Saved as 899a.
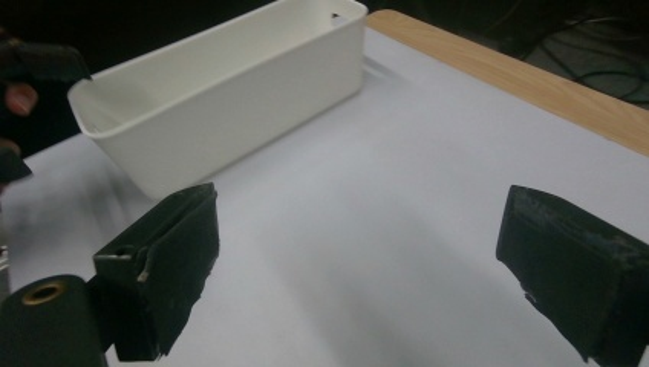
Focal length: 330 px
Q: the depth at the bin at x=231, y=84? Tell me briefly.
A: Maybe 28.1 cm.
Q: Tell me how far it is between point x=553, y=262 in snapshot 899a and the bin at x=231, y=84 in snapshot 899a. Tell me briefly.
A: My estimate is 26.5 cm.
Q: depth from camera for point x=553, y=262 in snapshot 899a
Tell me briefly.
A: 7.2 cm or so.
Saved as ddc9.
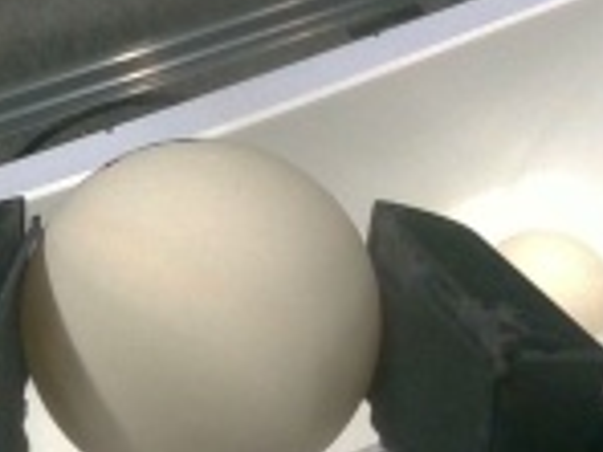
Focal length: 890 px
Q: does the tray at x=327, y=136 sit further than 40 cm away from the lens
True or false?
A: False.
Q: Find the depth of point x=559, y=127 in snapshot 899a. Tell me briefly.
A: Somewhere near 33.1 cm.
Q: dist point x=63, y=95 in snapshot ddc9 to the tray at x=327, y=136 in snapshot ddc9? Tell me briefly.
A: About 105.1 cm.
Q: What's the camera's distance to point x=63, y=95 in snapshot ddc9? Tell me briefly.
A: That's 123.8 cm.
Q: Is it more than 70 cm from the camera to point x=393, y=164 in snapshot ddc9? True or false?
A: False.
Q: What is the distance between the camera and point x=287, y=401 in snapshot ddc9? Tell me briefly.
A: Its depth is about 9.0 cm.
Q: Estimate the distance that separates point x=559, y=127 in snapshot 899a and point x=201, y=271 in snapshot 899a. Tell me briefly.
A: About 37.4 cm apart.
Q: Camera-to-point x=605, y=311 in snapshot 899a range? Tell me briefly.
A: Maybe 6.1 cm.
